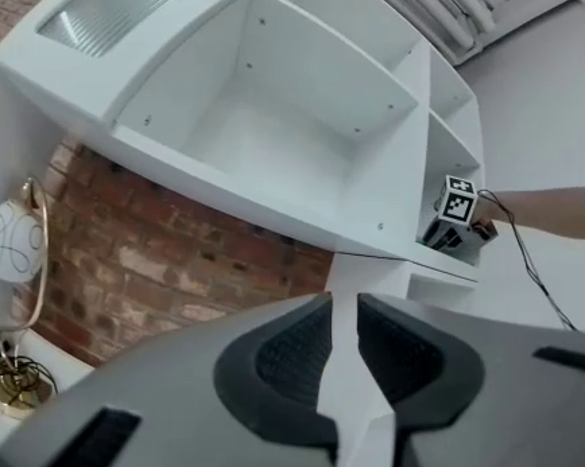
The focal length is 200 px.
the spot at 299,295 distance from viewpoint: 55.2 cm
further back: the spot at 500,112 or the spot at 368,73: the spot at 500,112
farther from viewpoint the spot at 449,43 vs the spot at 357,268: the spot at 449,43
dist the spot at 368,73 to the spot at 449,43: 110.5 cm
